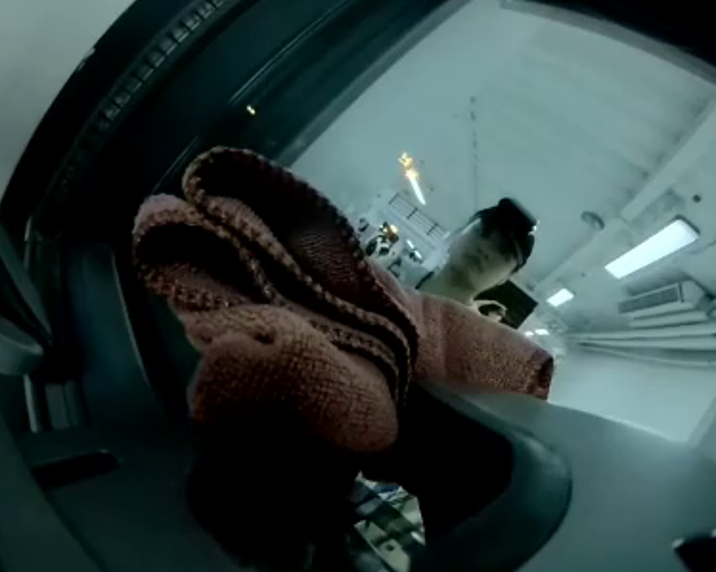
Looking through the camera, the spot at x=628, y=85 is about 89.8 centimeters away.
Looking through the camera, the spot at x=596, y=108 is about 119.0 centimeters away.
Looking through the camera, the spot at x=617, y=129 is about 117.6 centimeters away.
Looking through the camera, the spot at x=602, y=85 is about 103.9 centimeters away.
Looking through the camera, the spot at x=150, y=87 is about 18.8 centimeters away.
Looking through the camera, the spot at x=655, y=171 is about 113.4 centimeters away.
